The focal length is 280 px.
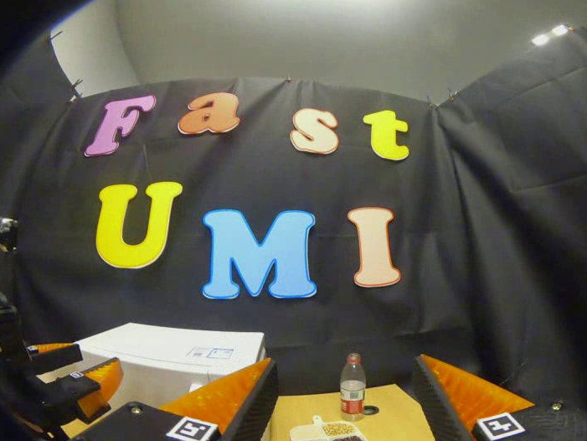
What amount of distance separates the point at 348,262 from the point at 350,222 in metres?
0.15

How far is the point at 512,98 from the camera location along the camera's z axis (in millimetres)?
601

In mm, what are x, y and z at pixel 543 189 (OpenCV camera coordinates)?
(701, -134, 517)

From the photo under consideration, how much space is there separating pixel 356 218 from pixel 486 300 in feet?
1.76

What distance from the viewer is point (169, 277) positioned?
0.72 metres

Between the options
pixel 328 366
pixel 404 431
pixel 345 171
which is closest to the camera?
pixel 404 431

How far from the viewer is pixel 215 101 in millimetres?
925

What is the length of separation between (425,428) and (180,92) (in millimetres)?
1455

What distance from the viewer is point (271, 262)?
780mm

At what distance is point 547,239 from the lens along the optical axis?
1.630ft

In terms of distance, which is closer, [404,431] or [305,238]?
[404,431]

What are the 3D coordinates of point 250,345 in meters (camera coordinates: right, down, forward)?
(-0.108, 0.313, 0.544)

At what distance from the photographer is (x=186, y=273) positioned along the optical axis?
2.406 ft

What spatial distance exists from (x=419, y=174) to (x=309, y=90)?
1.985 feet

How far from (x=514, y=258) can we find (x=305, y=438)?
81.5 cm

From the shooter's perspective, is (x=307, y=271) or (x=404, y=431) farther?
(x=307, y=271)

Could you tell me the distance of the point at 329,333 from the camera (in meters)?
0.74

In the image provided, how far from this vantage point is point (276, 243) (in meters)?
0.80

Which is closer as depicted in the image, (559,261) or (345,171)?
(559,261)

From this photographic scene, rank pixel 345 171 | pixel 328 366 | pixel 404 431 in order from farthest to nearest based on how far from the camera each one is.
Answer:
pixel 345 171 > pixel 328 366 > pixel 404 431

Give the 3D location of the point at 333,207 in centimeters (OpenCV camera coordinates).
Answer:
(12.9, -4.9, 86.2)

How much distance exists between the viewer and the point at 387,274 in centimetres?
81.5

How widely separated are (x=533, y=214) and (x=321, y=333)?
76.8cm
